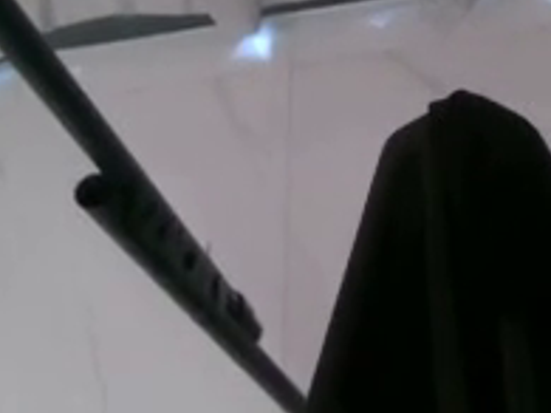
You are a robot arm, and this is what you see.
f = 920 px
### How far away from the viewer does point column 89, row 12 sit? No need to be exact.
Roughly 164 cm

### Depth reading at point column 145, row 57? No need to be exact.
Roughly 163 cm

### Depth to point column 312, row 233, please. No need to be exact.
Roughly 137 cm

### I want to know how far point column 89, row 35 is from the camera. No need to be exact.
Roughly 166 cm

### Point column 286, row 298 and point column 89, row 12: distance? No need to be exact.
Roughly 66 cm

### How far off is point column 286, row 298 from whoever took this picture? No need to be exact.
Roughly 133 cm

